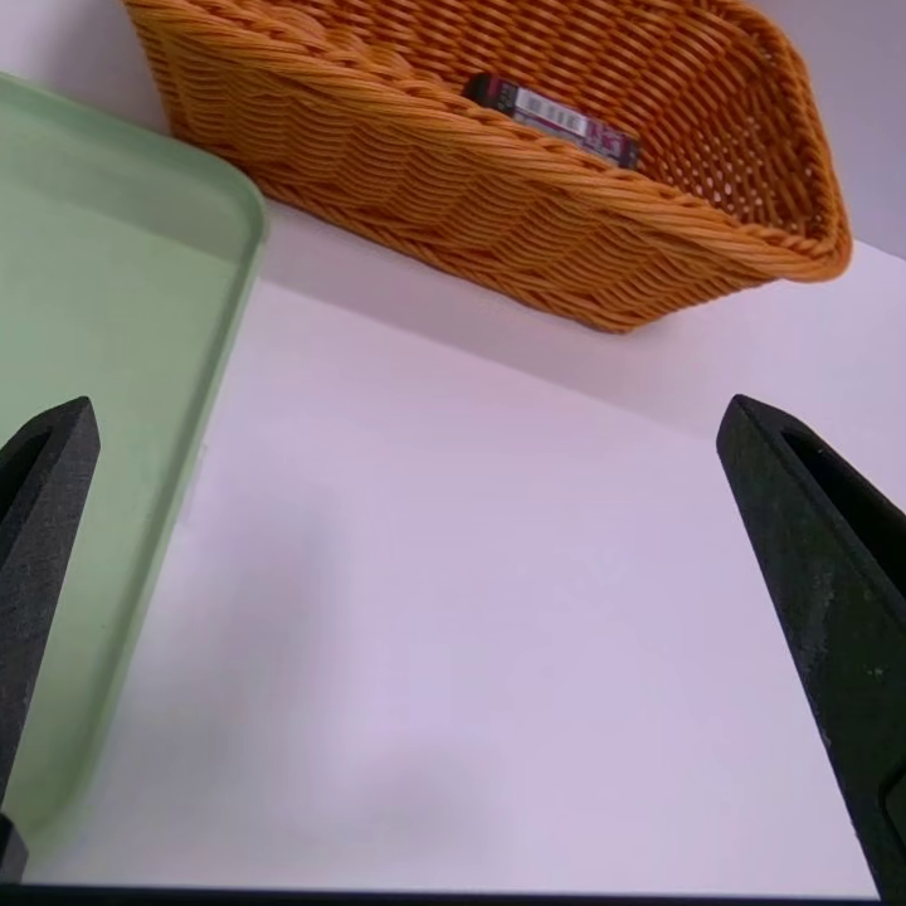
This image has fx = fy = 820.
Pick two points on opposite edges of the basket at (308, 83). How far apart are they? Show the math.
Physical size ~ 23.8 cm
Edges: (237, 165), (831, 165)
Apparent size = 831 - 237 = 594 px
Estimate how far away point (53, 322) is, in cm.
27.4
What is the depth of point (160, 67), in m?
0.297
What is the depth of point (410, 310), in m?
0.334
